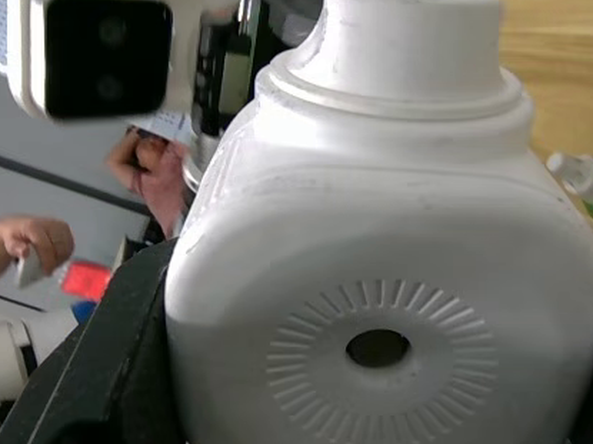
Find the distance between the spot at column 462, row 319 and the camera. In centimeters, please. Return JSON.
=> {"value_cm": 6.9}
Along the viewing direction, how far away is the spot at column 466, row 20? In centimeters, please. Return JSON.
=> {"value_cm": 6.2}
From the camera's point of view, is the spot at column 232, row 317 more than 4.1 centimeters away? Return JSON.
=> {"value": true}
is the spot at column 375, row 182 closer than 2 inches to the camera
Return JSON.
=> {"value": false}
